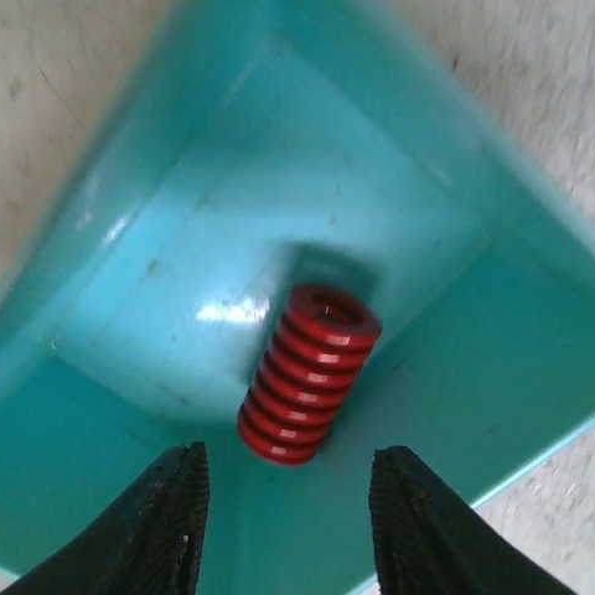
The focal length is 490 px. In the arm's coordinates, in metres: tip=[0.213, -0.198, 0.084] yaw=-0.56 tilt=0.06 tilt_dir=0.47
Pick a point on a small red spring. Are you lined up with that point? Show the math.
Small red spring: at (326, 335)
Spot straight below the gripper: (291, 358)
Gap right in the picture ≈ 0.010 m
Gap up in the picture ≈ 0.008 m
Picture right, in the arm's axes = (cos(yaw), sin(yaw)) = (cos(-0.56), sin(-0.56)) = (0.847, -0.531)
Picture up, in the arm's axes = (-sin(yaw), cos(yaw)) = (0.531, 0.847)
Move = gap right × picture right + gap up × picture up = 0.010 × (0.847, -0.531) + 0.008 × (0.531, 0.847) = (0.013, 0.001) m
Goal = tip + move = (0.213, -0.198) + (0.013, 0.001) = (0.226, -0.197) m
Length of the move = √(0.013² + 0.001²) = 0.013 m
Lined up (within 0.02 m)? 0.013 < 0.02, so yes
